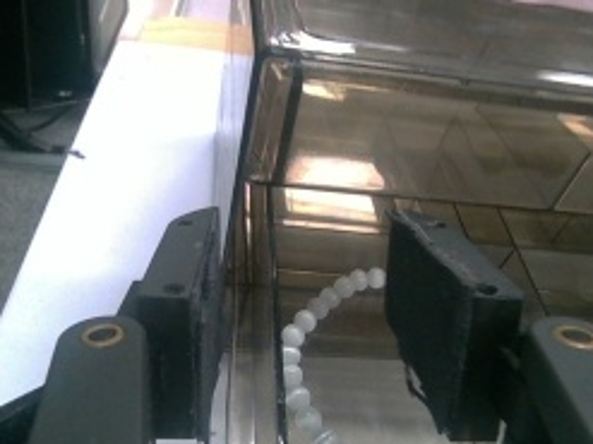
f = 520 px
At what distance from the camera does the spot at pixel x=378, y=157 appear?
12.2 centimeters.
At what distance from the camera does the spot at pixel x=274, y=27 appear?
11.1 centimeters.
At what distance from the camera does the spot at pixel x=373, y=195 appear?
12.9 centimeters.
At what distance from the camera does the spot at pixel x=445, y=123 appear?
11.8 centimeters.
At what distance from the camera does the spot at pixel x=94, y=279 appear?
18.2 centimeters.
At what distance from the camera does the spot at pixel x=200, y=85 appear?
30.7 centimeters.
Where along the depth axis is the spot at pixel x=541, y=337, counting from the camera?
7.0 centimeters.
